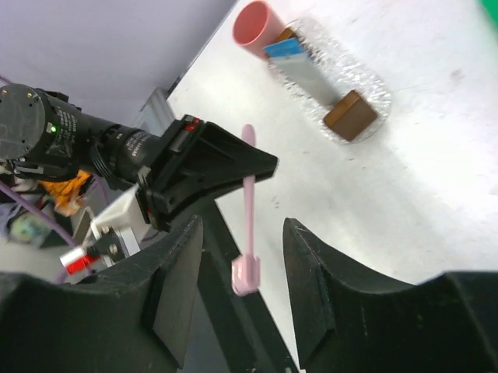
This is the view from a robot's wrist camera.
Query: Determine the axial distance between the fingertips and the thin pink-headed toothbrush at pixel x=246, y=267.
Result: 0.8 inches
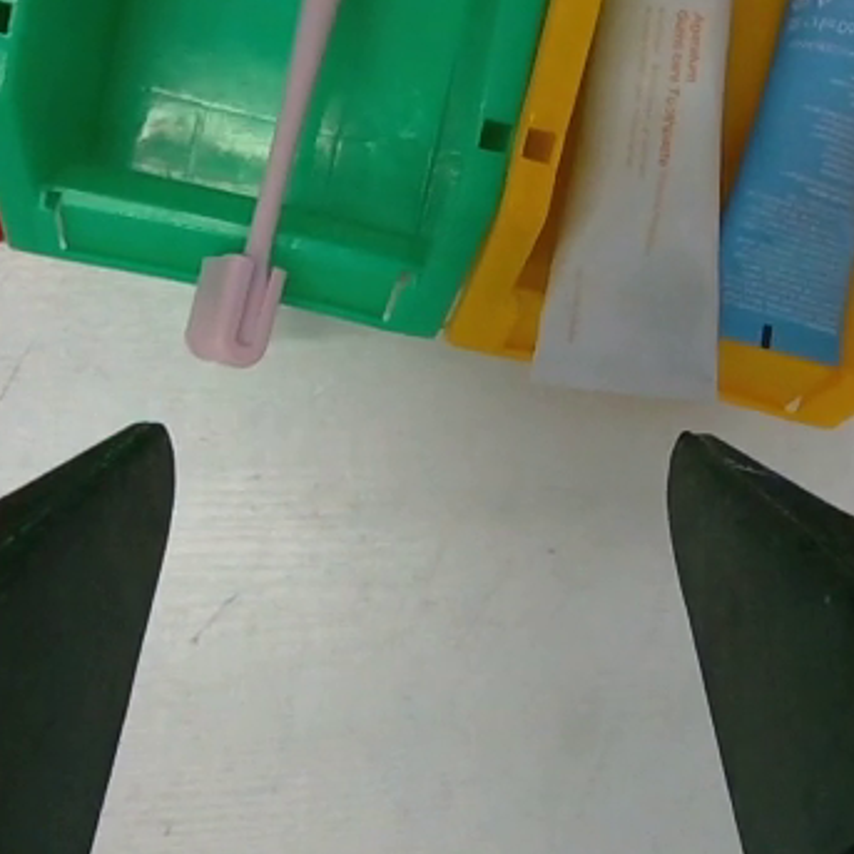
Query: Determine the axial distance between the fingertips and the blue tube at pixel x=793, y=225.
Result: 4.2 inches
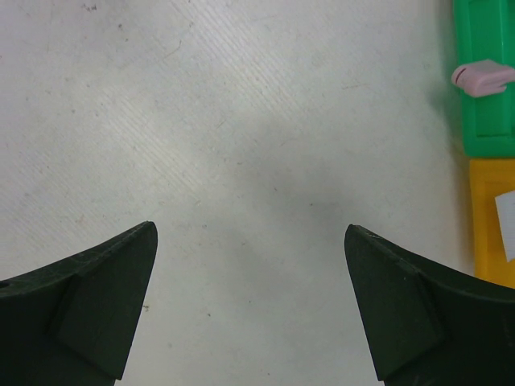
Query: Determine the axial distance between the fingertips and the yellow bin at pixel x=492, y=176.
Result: 2.7 inches
